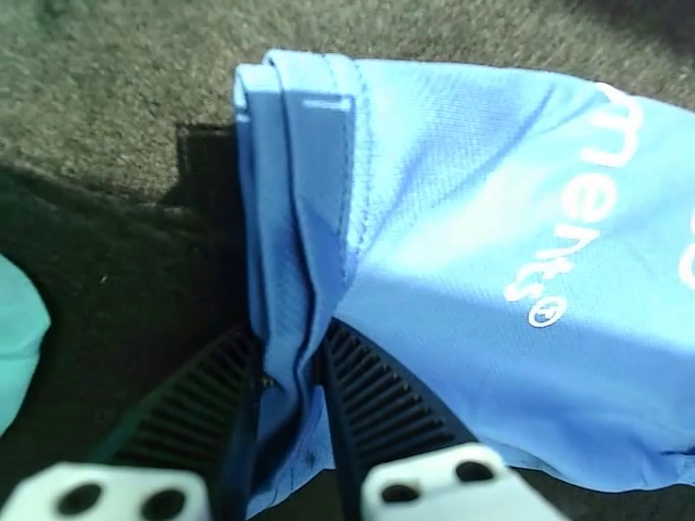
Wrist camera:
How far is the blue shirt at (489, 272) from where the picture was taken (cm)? About 13.2 centimetres
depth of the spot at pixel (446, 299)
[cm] About 13.2 centimetres
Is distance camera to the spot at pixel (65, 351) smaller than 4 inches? No
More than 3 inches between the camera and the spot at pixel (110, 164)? Yes
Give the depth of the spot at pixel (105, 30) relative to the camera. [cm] About 12.3 centimetres
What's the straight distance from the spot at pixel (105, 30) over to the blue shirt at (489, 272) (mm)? About 116 millimetres
